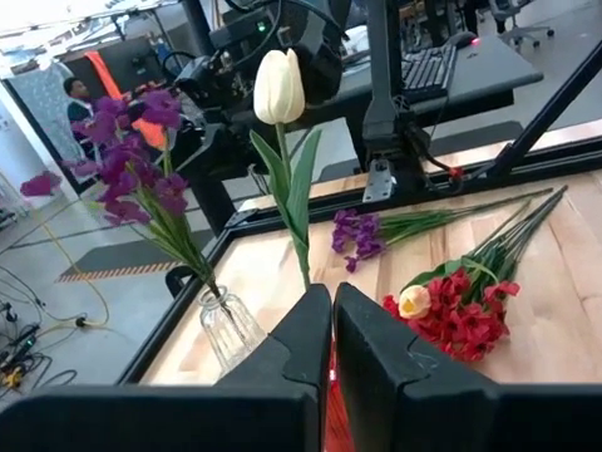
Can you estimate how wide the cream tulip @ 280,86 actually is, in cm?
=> approximately 3 centimetres
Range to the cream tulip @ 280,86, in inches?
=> approximately 10 inches
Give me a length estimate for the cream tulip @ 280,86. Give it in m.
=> approximately 0.05 metres
